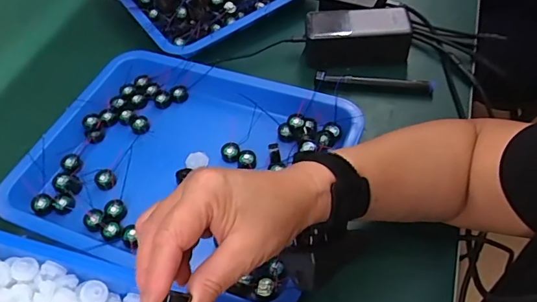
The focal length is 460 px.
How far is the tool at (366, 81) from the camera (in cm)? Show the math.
Opposite edges: (314, 77), (433, 89)
Real size across the view ≈ 14.5 cm
Size in pixels = √((433 − 314)² + (89 − 77)²) = 120 px
Distance from the camera = focal length × real size ÷ size in pixels = 460 × 14.5 ÷ 120 = 55.6 cm
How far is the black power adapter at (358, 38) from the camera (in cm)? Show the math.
Opposite edges: (305, 40), (412, 35)
Real size across the view ≈ 13.6 cm
Size in pixels = √((412 − 305)² + (40 − 35)²) = 107 px
Distance from the camera = focal length × real size ÷ size in pixels = 460 × 13.6 ÷ 107 = 58.5 cm
